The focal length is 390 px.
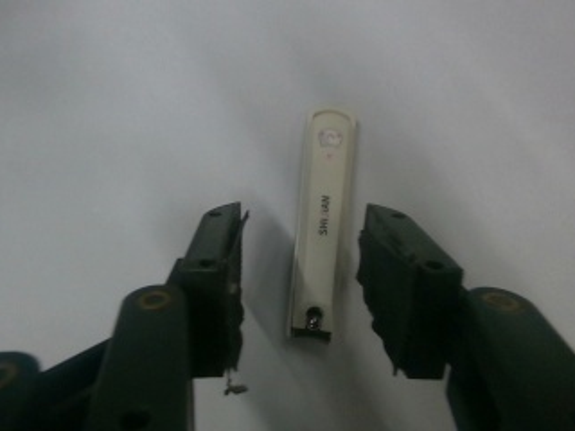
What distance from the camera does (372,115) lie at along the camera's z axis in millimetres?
133

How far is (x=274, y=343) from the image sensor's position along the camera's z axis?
118 millimetres

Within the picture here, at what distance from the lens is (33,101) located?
0.131 meters

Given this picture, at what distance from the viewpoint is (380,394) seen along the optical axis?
0.382ft

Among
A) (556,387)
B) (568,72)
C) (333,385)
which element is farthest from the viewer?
(568,72)

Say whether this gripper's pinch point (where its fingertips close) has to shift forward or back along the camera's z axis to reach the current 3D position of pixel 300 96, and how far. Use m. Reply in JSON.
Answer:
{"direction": "forward", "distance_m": 0.021}

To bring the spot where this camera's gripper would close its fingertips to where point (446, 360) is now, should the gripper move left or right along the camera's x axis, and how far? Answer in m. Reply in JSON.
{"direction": "right", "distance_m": 0.028}

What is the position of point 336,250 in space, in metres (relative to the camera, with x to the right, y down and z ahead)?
(0.015, 0.011, 0.121)

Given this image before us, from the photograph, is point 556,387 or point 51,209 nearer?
point 556,387

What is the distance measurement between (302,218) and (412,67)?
0.066 m

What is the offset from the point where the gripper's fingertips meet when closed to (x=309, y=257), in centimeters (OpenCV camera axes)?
(0.5, 0.4, 0.6)

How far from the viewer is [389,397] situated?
0.116m

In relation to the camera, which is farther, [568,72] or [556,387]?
[568,72]

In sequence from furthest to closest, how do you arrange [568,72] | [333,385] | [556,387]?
[568,72]
[333,385]
[556,387]

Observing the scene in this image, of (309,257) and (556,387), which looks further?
(309,257)

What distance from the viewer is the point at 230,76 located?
5.30 inches

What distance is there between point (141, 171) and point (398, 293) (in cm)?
9.1

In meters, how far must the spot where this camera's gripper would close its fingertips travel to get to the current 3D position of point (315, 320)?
0.024

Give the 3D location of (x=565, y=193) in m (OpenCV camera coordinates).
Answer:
(0.088, -0.007, 0.129)

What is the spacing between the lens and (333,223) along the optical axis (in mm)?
120

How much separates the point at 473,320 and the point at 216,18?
12.7 cm

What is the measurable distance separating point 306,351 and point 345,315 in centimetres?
1.6

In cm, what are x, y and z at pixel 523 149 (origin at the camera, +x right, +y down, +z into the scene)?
(7.7, -2.1, 13.2)

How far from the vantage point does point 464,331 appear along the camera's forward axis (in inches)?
2.68

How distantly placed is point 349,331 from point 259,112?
0.077 m

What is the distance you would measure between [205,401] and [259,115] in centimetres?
9.2

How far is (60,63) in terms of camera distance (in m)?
0.134
